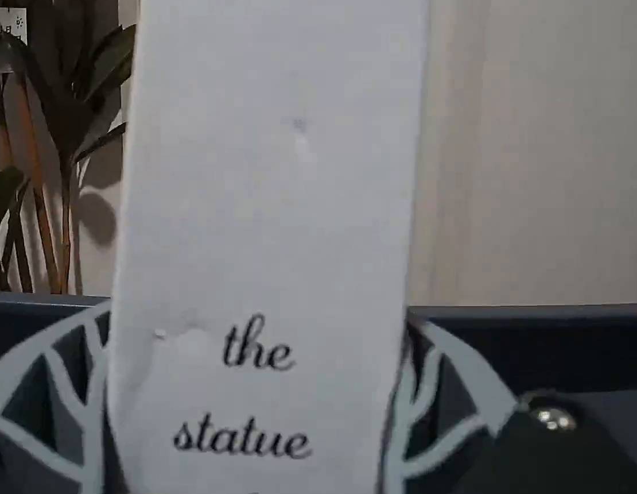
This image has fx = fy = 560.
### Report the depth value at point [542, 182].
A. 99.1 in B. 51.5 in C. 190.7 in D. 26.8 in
B.

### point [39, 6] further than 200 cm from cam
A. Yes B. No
B.

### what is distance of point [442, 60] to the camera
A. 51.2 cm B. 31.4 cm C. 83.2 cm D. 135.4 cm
D.

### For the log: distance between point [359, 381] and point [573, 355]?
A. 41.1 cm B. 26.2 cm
B.

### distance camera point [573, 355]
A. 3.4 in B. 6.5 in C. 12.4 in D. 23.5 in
C.

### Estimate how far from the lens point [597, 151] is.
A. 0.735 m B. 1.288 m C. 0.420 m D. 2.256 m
B.

